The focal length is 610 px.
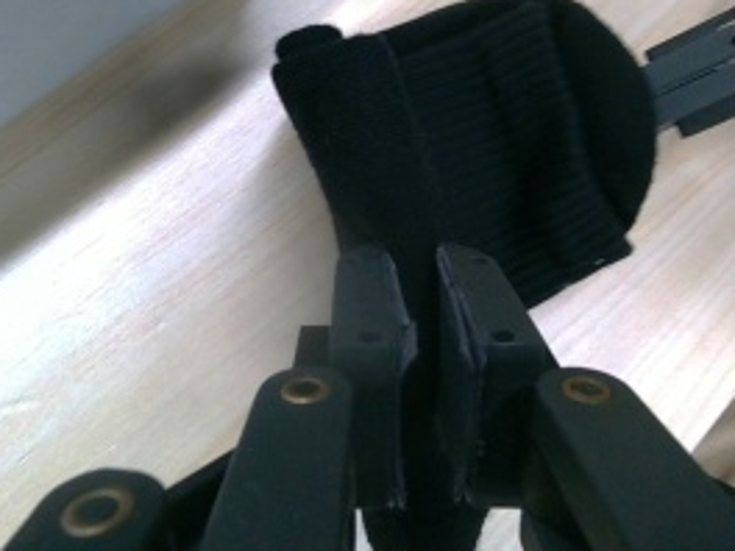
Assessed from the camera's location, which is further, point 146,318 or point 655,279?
point 655,279

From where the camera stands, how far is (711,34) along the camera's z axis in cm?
17.0

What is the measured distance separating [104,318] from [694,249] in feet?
0.60

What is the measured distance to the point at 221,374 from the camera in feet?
0.51

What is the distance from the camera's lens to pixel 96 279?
0.483 feet

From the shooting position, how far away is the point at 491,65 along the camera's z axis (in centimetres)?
16.5

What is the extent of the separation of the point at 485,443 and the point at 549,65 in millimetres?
120

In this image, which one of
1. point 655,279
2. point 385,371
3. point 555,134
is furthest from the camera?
point 655,279

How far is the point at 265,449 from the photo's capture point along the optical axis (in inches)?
2.41

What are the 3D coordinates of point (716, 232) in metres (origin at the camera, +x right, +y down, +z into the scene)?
(0.117, -0.015, 0.204)

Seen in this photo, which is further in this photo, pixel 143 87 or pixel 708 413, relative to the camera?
pixel 708 413

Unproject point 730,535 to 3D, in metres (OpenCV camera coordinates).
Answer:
(0.030, 0.021, 0.051)

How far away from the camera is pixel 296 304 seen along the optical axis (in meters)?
0.16

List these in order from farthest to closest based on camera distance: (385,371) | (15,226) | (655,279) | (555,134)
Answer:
(655,279)
(555,134)
(15,226)
(385,371)

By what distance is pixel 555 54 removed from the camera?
6.37 inches

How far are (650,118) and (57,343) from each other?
16.2 cm

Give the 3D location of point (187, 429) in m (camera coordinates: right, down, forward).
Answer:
(-0.045, 0.039, 0.153)

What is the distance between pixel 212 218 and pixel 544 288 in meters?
0.09

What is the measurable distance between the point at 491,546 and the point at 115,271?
129 millimetres

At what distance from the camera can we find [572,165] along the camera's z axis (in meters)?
0.17

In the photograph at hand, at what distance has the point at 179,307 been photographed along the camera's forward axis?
15.3 cm

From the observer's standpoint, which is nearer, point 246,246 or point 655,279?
point 246,246

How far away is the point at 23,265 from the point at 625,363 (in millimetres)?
173
